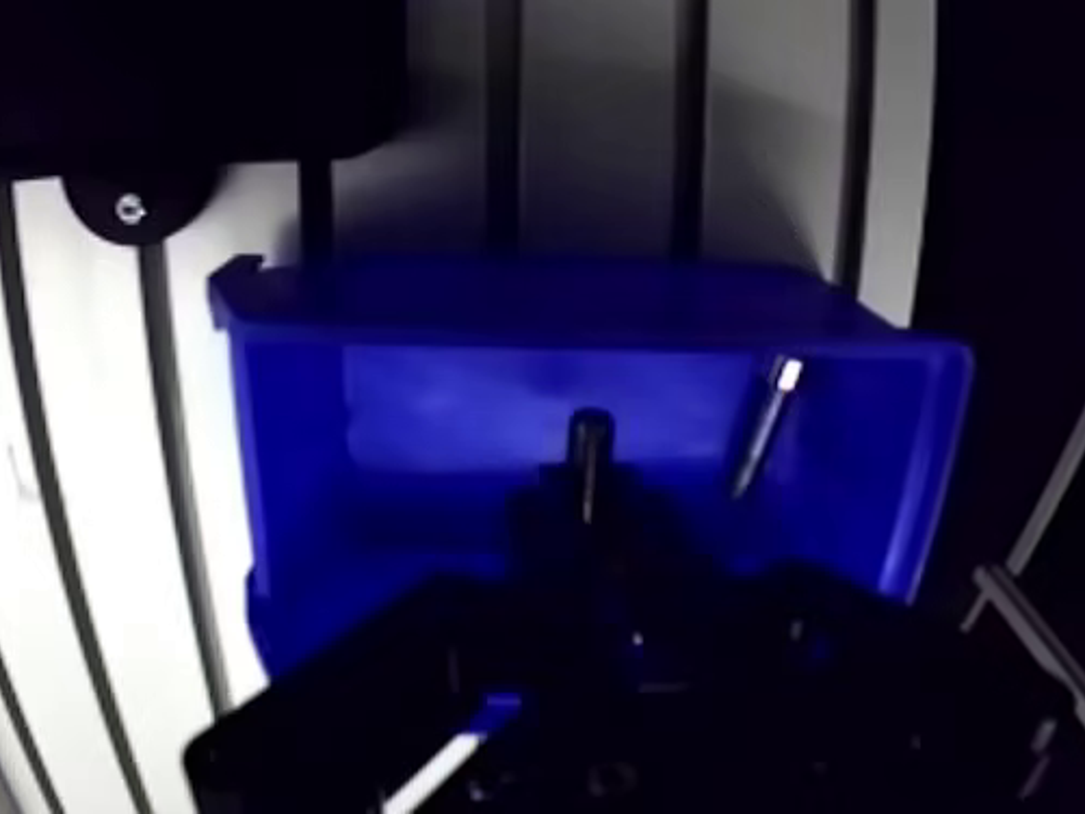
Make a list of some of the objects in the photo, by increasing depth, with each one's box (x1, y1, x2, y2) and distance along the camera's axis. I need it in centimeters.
- silver metal bolt: [115, 193, 147, 225]; 21.1 cm
- silver metal bolt: [732, 357, 803, 500]; 21.4 cm
- blue plastic bin: [210, 258, 972, 673]; 24.0 cm

